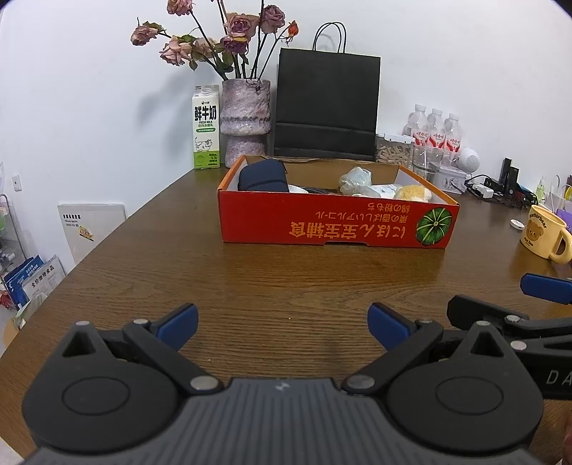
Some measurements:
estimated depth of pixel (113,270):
10.9 inches
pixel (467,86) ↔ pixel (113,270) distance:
39.8 inches
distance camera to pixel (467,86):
23.7 inches
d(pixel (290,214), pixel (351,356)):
7.2 inches
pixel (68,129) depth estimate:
29.1 inches
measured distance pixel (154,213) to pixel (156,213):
0.1 inches
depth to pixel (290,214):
12.6 inches
